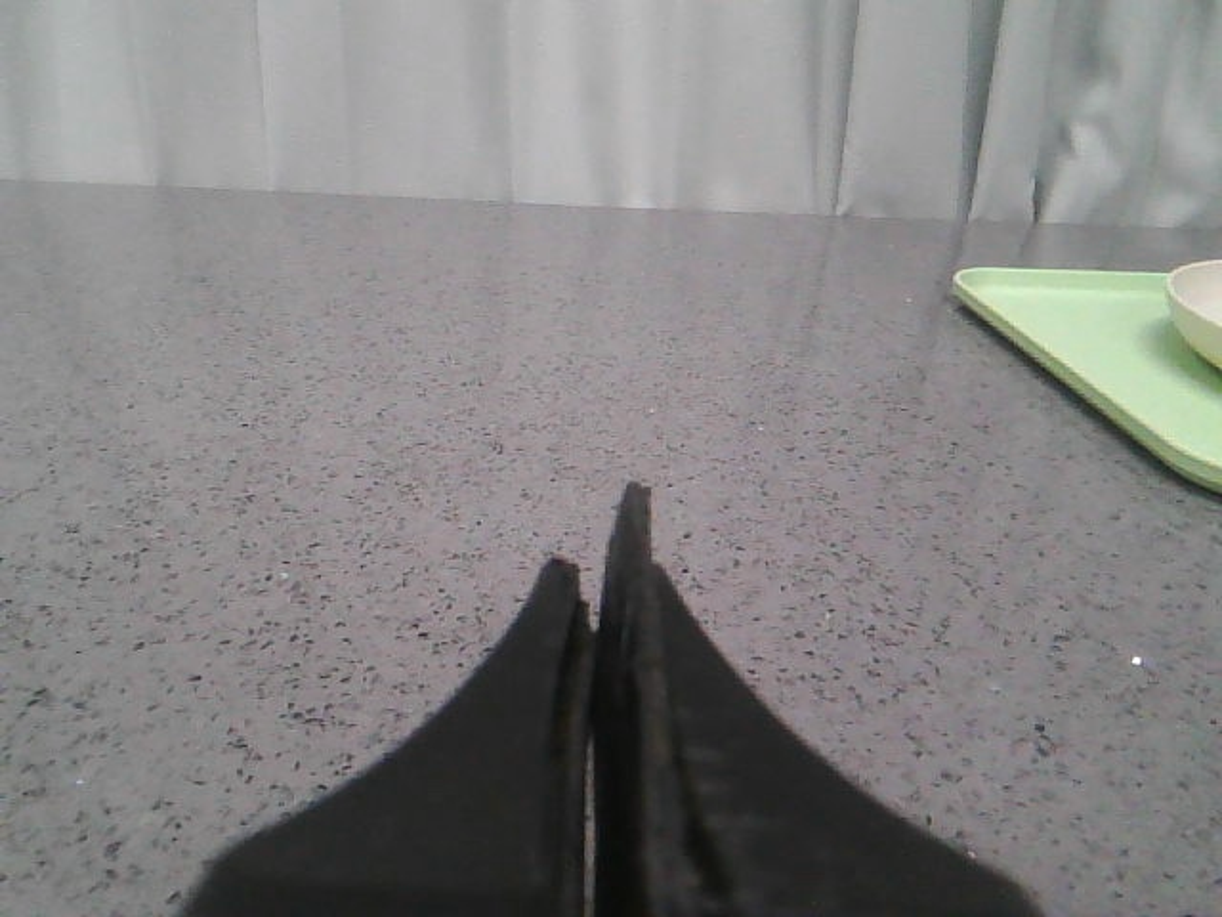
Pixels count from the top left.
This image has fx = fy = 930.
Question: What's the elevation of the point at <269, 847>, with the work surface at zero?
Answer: 107 millimetres

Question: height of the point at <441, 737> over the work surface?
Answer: 101 millimetres

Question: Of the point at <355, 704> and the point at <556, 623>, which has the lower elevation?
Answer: the point at <355, 704>

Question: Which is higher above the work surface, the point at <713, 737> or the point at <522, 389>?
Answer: the point at <713, 737>

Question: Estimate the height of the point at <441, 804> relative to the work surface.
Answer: 105 millimetres

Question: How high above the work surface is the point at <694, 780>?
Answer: 103 millimetres

